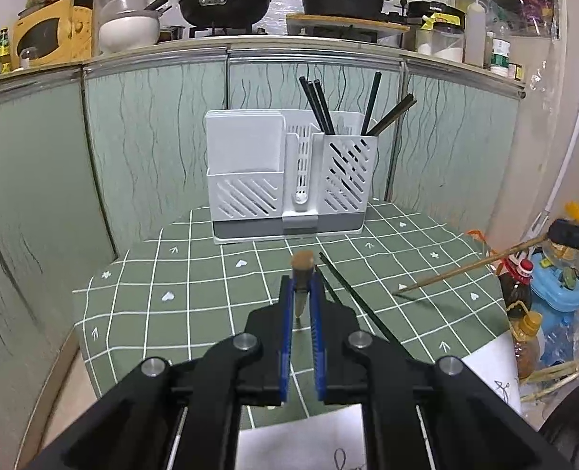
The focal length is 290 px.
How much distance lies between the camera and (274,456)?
7.33 inches

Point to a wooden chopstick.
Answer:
[302, 275]

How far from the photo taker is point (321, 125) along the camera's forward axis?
358 mm

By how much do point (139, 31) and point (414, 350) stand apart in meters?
0.903

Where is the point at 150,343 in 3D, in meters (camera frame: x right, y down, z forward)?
(-0.147, 0.117, 0.271)

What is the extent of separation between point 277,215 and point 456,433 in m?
0.390

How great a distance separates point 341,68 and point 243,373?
73.3cm

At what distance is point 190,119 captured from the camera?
0.696 m

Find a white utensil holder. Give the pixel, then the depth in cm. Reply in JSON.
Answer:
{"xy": [292, 176], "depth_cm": 40.1}

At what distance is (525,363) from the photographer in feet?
1.406

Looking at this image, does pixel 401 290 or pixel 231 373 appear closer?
pixel 231 373

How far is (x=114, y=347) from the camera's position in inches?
10.14

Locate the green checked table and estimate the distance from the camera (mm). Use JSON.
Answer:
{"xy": [204, 280], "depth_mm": 363}

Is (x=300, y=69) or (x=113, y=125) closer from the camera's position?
(x=300, y=69)

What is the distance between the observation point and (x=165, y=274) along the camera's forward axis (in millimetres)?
364

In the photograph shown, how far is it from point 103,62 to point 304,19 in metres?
0.599

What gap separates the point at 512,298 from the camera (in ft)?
1.960

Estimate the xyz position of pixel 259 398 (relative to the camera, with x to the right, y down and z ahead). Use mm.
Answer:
(-8, 40, 64)

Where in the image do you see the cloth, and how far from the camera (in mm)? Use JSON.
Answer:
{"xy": [445, 308], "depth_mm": 329}

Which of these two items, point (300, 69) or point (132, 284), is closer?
point (132, 284)

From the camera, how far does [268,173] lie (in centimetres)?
38.5
